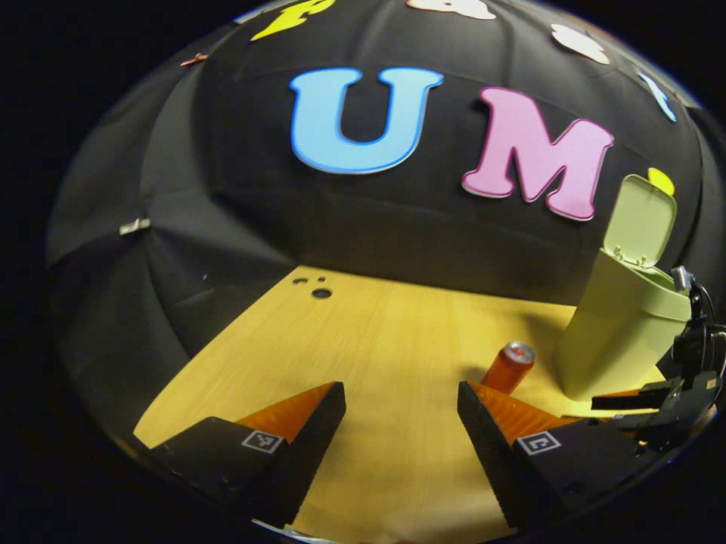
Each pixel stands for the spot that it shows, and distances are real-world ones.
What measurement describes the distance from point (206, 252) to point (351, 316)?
49.4cm

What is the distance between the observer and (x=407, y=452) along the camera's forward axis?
0.237 meters

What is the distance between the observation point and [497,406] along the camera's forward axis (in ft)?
0.313

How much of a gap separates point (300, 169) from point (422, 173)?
28.7cm

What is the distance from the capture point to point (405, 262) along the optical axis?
630 millimetres

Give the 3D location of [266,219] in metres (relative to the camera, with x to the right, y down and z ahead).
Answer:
(-0.278, -0.166, 0.642)

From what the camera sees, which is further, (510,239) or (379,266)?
(379,266)

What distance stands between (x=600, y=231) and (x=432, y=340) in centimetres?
54.4

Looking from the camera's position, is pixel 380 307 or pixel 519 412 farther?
pixel 380 307

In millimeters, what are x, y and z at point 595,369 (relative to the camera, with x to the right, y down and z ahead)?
(361, 182, 223)

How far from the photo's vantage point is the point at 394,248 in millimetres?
614

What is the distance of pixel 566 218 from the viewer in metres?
0.419

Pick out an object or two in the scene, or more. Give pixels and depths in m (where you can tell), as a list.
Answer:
- green bin [620, 332]
- black back wall [238, 227]: 0.656 m
- can [508, 366]: 0.282 m
- wooden table [375, 340]: 0.478 m

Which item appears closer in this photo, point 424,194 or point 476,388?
point 476,388

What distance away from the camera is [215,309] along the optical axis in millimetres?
669

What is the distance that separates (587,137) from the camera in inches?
11.42

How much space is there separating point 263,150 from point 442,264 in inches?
22.68

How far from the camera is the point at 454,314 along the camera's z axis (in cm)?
56.8
